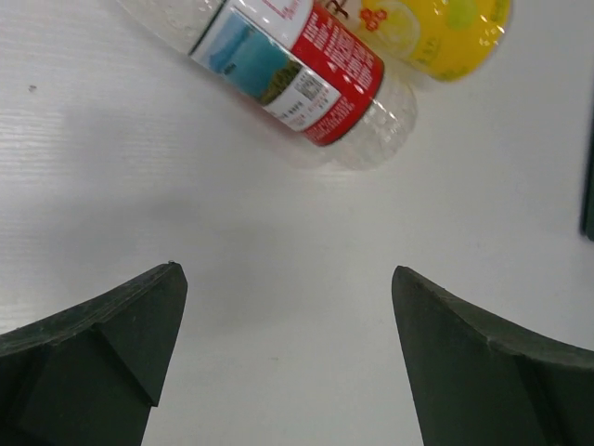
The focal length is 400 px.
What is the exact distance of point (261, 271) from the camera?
10.82 inches

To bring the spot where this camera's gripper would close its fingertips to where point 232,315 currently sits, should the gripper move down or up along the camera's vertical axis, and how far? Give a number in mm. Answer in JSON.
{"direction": "down", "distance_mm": 44}

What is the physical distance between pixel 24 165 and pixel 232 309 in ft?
0.477

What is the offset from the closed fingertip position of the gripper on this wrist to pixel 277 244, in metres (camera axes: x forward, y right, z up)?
(0.128, -0.009, 0.003)

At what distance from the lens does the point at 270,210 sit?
0.889ft

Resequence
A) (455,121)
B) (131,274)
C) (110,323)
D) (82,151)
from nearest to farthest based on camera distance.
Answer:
1. (110,323)
2. (82,151)
3. (131,274)
4. (455,121)

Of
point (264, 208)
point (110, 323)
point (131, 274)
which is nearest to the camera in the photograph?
point (110, 323)

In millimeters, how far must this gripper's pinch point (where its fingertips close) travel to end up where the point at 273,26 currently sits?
118

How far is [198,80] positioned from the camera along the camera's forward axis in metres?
0.239

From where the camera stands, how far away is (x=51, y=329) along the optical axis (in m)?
0.084

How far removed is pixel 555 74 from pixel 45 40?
412 millimetres

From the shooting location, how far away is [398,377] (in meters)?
0.346

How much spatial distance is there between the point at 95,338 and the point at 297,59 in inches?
6.30

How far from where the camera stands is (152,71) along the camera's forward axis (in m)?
0.228

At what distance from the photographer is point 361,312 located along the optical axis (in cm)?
31.7

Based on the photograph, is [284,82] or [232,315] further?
[232,315]

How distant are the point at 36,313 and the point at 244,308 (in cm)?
12.1

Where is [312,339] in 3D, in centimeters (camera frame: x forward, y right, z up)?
(30.1, 1.1, -8.7)

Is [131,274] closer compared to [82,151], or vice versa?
[82,151]

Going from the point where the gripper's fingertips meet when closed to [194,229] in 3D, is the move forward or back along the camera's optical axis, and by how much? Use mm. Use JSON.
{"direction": "forward", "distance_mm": 102}

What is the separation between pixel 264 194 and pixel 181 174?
0.055m

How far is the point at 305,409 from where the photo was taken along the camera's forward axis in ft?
1.012

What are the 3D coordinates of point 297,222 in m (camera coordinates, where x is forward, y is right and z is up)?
(0.281, 0.000, 0.000)

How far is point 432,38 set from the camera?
0.236 meters

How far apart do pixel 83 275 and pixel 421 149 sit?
254mm

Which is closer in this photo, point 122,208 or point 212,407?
point 122,208

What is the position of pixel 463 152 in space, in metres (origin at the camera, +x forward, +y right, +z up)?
(0.340, 0.141, 0.059)
